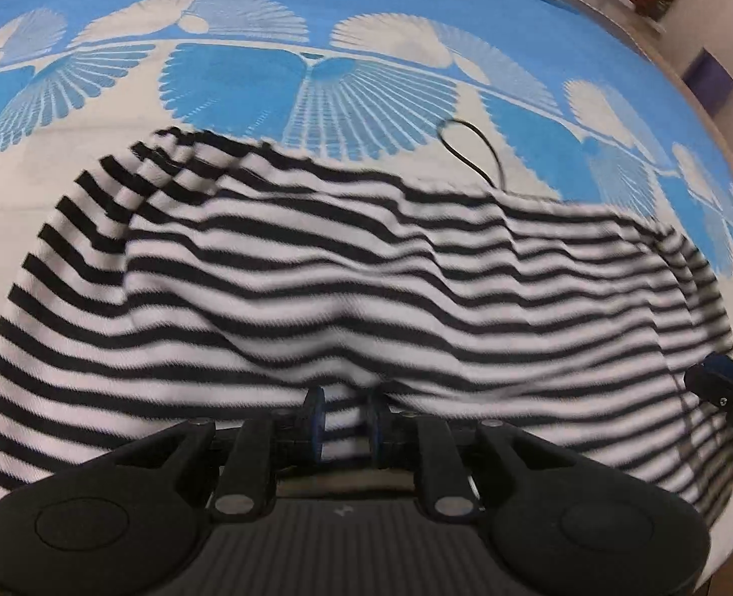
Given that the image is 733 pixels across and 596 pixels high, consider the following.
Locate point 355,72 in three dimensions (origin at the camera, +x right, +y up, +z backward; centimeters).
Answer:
(-0.8, 20.1, -29.1)

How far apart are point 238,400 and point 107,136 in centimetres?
22.4

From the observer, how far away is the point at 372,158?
0.250m

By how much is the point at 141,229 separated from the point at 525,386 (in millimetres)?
182

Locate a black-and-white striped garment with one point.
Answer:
(357, 281)

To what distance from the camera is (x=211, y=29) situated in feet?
0.916

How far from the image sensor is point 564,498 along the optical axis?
56 mm

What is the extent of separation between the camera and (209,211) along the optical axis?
0.465 feet

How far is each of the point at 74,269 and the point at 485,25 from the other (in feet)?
1.905

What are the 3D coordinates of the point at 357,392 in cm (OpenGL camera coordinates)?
(-0.3, -3.5, -13.6)

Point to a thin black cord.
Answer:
(467, 161)

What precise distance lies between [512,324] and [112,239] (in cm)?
18.8

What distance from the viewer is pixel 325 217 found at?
15.5 centimetres

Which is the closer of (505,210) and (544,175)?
(505,210)

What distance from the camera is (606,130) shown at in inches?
15.12

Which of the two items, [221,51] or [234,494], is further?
[221,51]

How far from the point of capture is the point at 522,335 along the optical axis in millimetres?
170

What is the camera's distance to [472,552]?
0.157 ft

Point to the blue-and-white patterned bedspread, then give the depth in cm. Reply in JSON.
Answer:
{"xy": [237, 85], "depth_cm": 25.1}

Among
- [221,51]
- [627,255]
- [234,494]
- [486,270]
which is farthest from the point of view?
[221,51]
